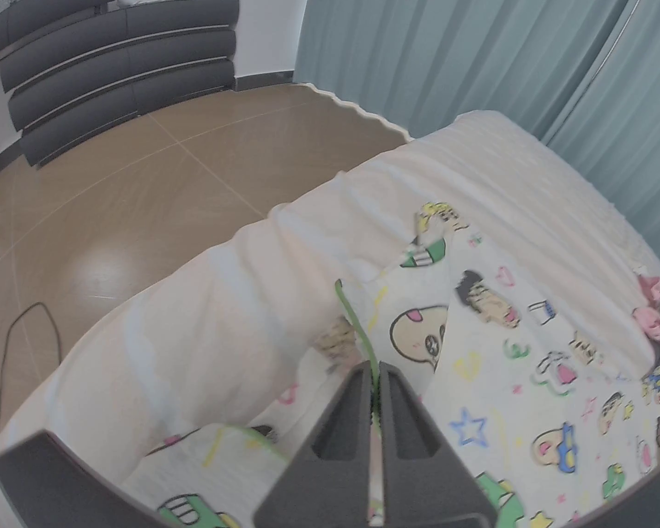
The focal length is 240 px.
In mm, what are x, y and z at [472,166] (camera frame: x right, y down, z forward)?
(230, -159, 323)

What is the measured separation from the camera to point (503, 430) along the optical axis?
0.114 metres

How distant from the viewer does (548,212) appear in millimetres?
297

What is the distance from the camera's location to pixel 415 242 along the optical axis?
0.203 metres

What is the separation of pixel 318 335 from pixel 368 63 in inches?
61.13

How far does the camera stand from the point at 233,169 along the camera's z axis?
84.2 cm

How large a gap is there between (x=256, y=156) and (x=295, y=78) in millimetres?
1035

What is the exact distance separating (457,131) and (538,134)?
831mm

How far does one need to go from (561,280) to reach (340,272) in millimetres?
273

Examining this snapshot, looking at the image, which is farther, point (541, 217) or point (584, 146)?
point (584, 146)

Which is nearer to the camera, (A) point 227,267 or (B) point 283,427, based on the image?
(B) point 283,427

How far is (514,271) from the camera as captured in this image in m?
0.201

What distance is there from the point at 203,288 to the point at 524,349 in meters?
0.240

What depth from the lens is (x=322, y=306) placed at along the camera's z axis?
0.501ft

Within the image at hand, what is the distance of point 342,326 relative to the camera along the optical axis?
0.146m

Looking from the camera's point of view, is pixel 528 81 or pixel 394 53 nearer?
pixel 528 81

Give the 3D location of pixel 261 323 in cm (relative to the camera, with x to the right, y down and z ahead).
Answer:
(-4.1, 3.5, 14.2)

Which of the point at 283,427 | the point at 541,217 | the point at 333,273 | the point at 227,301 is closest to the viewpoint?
the point at 283,427

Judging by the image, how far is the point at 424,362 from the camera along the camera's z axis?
137 mm

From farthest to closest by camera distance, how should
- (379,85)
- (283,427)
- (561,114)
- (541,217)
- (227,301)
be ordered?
(379,85) → (561,114) → (541,217) → (227,301) → (283,427)

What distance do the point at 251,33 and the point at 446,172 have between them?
152.6cm

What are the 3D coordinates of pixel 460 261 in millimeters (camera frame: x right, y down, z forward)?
(118, -1, 196)

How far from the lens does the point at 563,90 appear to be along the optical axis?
0.551 metres
